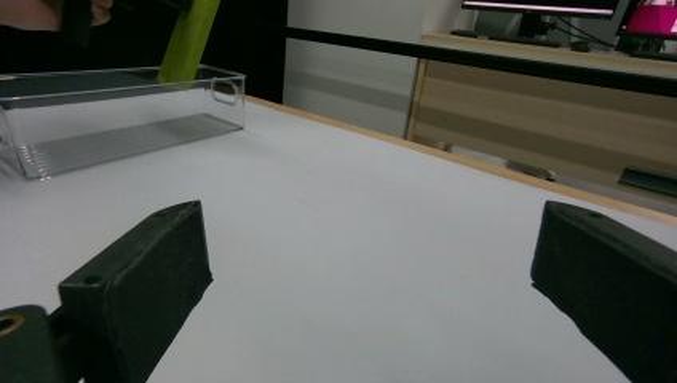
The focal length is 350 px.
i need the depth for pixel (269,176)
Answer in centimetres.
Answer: 36.5 cm.
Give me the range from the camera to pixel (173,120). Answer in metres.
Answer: 0.400 m.
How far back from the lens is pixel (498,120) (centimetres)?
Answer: 137.2 cm.
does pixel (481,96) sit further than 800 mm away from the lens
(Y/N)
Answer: Y.
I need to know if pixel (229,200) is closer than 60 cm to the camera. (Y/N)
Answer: Y.
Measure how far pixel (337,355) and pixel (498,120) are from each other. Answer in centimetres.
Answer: 140.4 cm.
